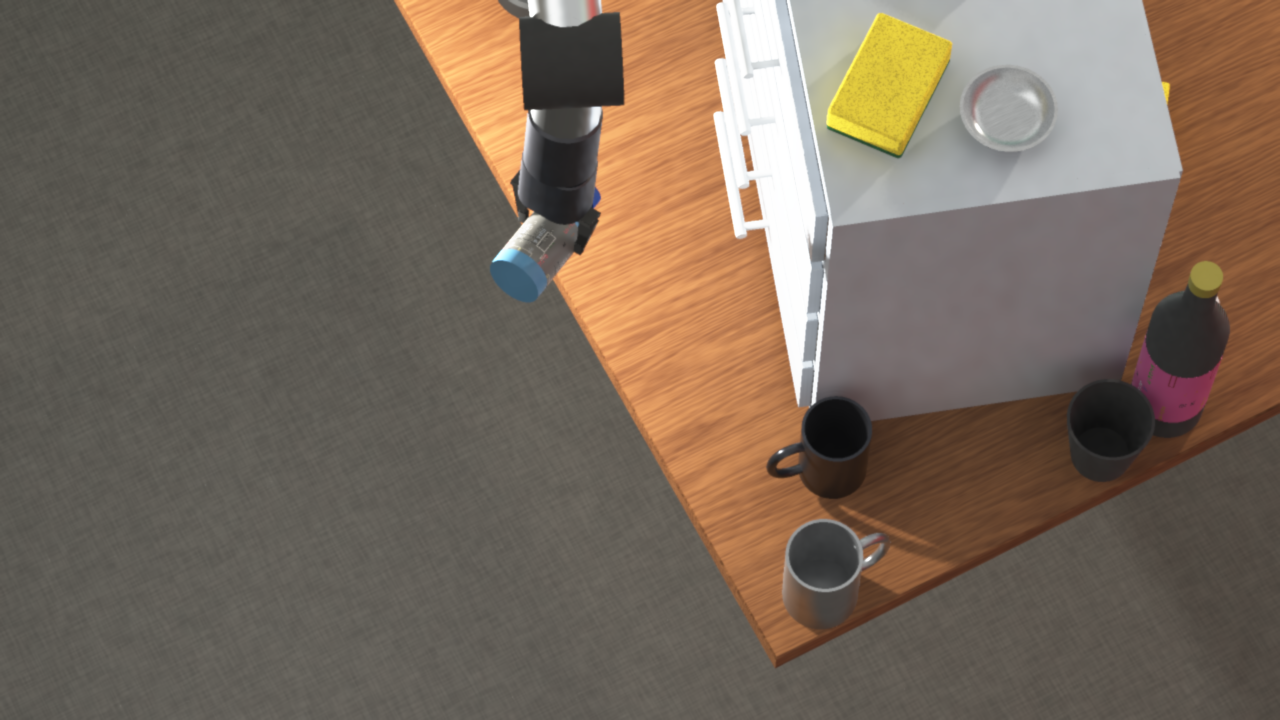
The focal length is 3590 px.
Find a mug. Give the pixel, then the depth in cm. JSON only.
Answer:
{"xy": [826, 571], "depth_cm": 352.3}

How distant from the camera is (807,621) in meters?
3.490

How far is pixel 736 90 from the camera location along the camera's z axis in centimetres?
341.0

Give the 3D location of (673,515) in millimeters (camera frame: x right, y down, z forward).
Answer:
(42, 195, 4498)

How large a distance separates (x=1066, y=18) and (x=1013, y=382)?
454mm

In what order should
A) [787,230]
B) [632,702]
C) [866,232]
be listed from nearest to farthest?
1. [866,232]
2. [787,230]
3. [632,702]

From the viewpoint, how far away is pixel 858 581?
11.289 ft

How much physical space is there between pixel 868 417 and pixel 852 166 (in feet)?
1.238

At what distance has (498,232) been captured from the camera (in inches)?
183.36

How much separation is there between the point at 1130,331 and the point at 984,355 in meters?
0.143

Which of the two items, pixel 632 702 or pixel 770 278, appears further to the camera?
pixel 632 702

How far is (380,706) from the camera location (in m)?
4.400

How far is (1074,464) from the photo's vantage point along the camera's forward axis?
3.562 metres

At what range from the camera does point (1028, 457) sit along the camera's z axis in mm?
3574

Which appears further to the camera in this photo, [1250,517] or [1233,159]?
[1250,517]

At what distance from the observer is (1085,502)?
3556 mm

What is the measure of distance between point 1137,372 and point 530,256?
2.180 feet

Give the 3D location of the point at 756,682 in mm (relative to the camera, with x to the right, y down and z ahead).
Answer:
(143, 396, 4409)

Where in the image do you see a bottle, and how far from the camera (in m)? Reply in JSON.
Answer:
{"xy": [535, 256], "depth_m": 3.227}
